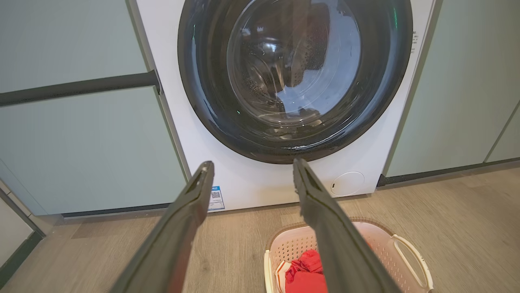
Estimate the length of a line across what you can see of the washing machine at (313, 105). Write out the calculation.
Physical size ≈ 61.4 cm
Edge pixels: (163, 105), (404, 105)
Size in pixels = 404 - 163 = 241 px
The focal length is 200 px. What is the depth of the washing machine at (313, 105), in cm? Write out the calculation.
Depth = focal length × physical size / size in pixels = 200 × 61.4 / 241 = 51.0 cm
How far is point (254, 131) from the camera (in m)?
0.512
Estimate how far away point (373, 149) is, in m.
0.587
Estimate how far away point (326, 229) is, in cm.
7.2
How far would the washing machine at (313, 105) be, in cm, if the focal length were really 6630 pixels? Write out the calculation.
Depth = focal length × physical size / size in pixels = 6630 × 61.4 / 241 = 1689.1 cm
